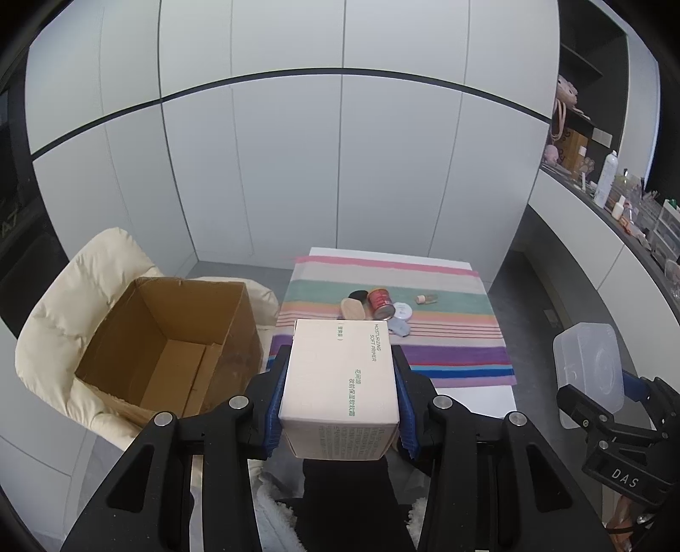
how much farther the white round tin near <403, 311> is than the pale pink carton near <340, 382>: 55.1 centimetres
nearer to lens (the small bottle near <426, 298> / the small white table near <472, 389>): the small white table
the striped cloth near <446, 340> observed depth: 59.4 centimetres
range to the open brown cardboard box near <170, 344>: 58.7 centimetres
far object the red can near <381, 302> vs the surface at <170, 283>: the red can near <381, 302>
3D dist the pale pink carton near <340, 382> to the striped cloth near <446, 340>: 57.8 centimetres
